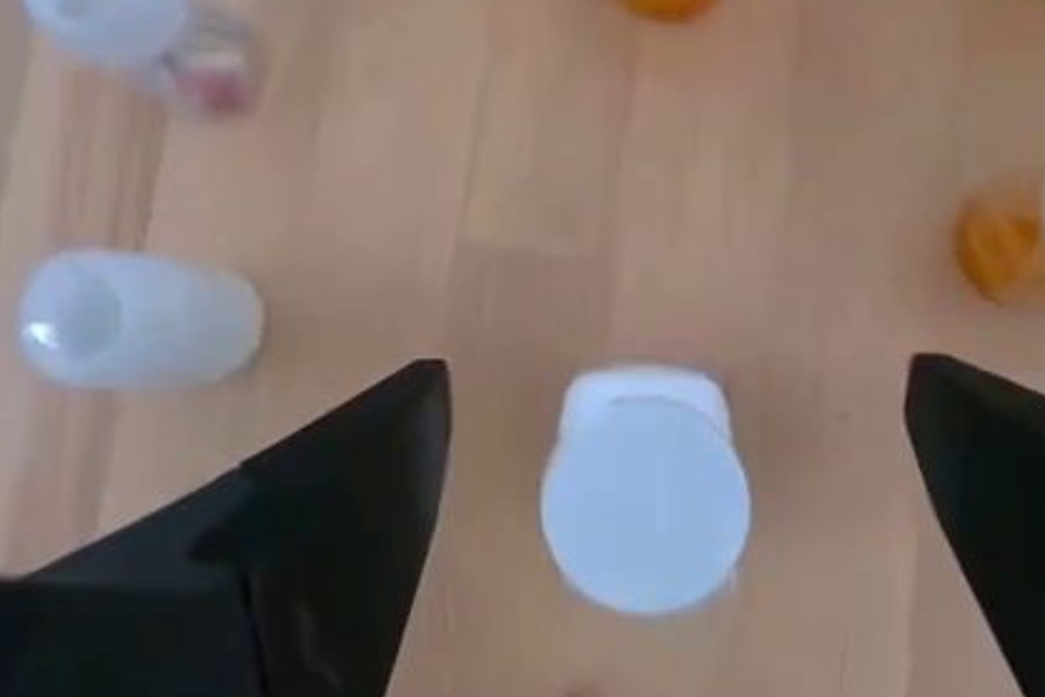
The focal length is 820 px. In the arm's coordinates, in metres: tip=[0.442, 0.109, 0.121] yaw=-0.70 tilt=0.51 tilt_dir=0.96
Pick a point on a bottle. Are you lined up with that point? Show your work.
Bottle: pixel (642, 492)
Where the gripper would land: (683, 395)
Error right in the image ≈ -0.009 m
Error up in the image ≈ -0.018 m
Image right, in the arm's axes = (cos(yaw), sin(yaw)) = (cos(-0.70), sin(-0.70)) = (0.765, -0.644)
Image up, in the arm's axes = (-sin(yaw), cos(yaw)) = (0.644, 0.765)
Move = error right × image right + error up × image up = -0.009 × (0.765, -0.644) + (-0.018) × (0.644, 0.765) = (-0.018, -0.008) m
New position = tip + move = (0.442, 0.109) + (-0.018, -0.008) = (0.424, 0.101) m
Length of the move = √((-0.018)² + (-0.008)²) = 0.01970 m
Lined up (within 0.02 m)? 0.01970 < 0.02, so yes
